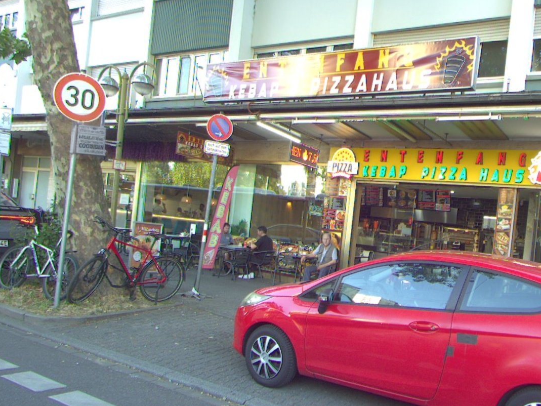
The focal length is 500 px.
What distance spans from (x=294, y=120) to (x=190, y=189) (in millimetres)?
13875

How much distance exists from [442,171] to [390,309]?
6343mm

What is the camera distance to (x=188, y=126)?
12853mm

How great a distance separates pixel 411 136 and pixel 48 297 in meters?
6.83

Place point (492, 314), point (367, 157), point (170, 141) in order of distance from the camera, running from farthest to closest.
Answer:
1. point (170, 141)
2. point (367, 157)
3. point (492, 314)

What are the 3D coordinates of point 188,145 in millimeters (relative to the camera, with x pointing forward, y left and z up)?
(12319, 1853, 1281)

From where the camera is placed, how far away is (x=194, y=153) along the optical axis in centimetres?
1246

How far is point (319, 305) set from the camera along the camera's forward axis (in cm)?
451

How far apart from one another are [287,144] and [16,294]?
6.72m

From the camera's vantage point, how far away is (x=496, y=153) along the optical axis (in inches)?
358

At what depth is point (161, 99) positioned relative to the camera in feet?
49.5

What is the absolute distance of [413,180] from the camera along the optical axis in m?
10.1

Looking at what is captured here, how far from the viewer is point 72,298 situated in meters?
7.27

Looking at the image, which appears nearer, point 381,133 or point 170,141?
point 381,133

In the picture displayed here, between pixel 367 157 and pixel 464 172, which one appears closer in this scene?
pixel 464 172

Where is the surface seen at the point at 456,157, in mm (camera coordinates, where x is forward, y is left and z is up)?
(9588, -3707, 899)

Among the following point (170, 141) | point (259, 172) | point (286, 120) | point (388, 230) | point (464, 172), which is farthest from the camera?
point (388, 230)

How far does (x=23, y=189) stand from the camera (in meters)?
20.4

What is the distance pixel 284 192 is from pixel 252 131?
5.18ft

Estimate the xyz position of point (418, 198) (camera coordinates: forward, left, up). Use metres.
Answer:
(13.43, -4.10, 0.15)

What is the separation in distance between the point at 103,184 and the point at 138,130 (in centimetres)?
661

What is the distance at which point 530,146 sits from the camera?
8751 mm

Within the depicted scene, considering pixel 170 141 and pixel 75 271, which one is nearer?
pixel 75 271
